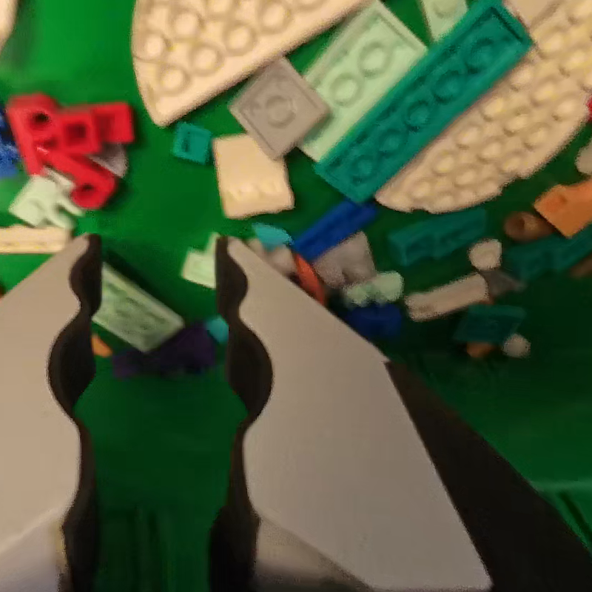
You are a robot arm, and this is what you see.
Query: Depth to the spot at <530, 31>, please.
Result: The camera is 0.143 metres from the spot at <530, 31>.
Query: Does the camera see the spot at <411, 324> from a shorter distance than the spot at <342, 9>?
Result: Nope
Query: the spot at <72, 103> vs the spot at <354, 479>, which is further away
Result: Looks like the spot at <72, 103>.
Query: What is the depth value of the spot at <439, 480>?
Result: About 0.081 metres.
